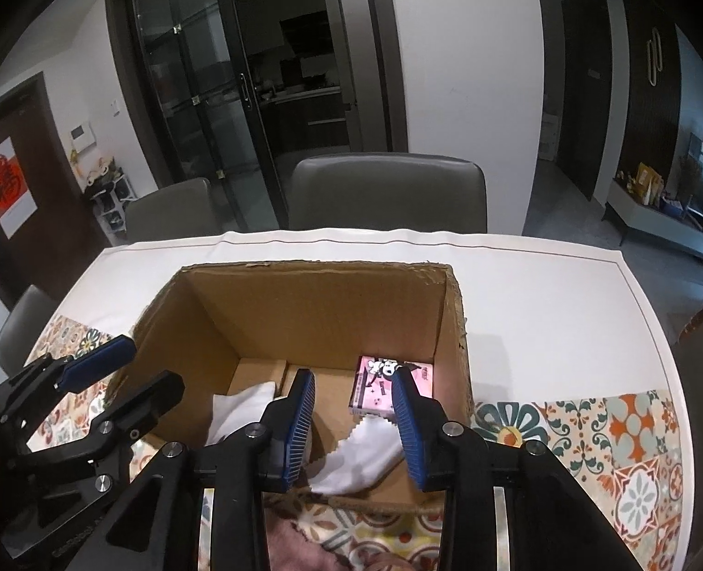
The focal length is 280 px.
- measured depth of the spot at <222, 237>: 22 inches
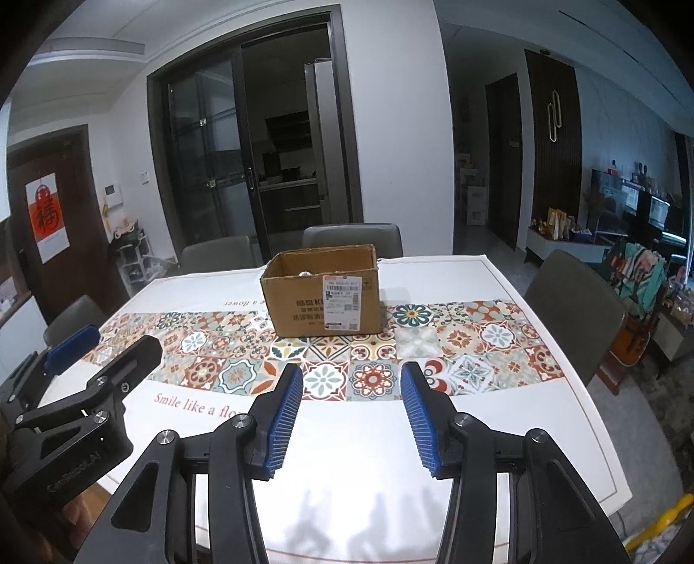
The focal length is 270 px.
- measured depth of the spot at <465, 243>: 116 inches
